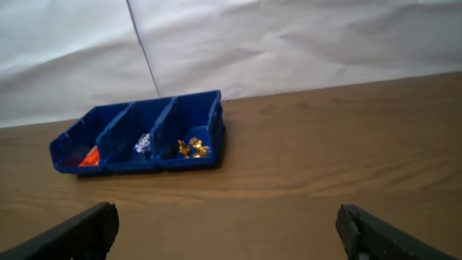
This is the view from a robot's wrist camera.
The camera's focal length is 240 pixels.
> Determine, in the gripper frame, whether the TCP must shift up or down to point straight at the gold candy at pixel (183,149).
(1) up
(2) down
2
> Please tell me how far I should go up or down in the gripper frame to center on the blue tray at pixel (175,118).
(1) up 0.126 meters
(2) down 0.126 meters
2
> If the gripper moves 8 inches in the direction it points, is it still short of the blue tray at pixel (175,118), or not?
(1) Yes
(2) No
1
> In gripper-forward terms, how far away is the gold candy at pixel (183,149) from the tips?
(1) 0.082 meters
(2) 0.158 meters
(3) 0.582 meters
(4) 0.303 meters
4
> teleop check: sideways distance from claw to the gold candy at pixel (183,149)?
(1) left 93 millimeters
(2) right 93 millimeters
1
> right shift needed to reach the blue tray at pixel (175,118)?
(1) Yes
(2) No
2
